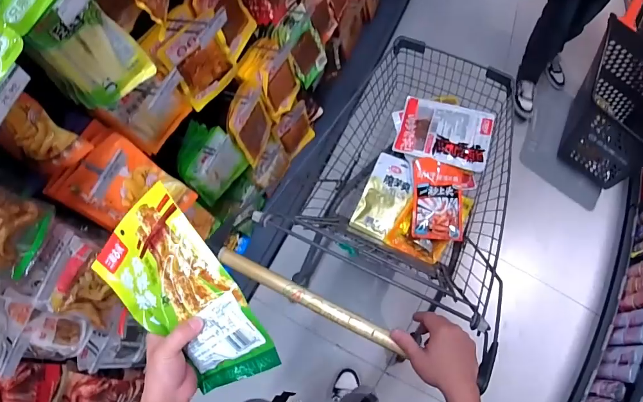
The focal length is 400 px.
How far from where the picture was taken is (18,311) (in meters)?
0.66

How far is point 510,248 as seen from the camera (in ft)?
5.02

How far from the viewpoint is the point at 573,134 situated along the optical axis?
4.929ft

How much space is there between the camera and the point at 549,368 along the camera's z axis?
1360 millimetres

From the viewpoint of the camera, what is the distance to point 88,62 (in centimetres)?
61.4

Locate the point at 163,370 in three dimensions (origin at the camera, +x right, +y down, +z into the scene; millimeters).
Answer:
(-177, 198, 401)

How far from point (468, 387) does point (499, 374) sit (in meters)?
1.24

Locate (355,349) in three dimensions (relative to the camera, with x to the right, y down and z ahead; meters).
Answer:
(0.151, 0.570, 1.471)

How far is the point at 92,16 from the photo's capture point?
21.75 inches

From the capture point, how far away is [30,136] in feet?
1.92

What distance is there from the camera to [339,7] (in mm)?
1475

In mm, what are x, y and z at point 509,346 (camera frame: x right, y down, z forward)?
(829, 580, 1464)

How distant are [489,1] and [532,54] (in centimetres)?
80.4

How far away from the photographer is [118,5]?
27.83 inches
